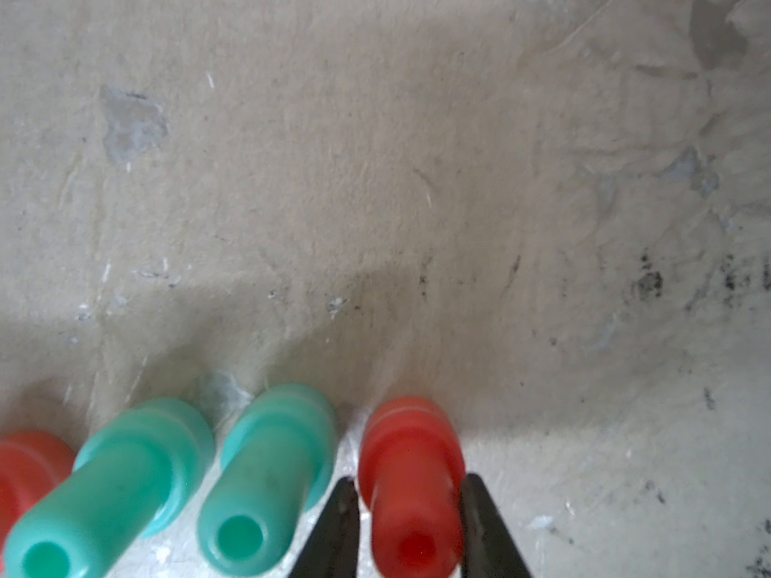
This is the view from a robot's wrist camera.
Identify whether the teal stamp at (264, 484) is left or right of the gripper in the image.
Left, judging by the image.
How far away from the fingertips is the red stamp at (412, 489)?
About 1.3 cm.
